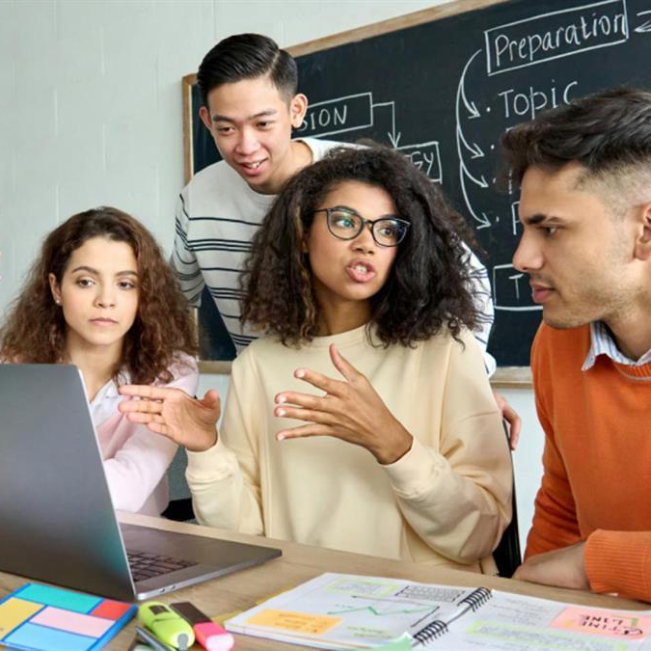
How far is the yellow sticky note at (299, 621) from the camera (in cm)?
78.6
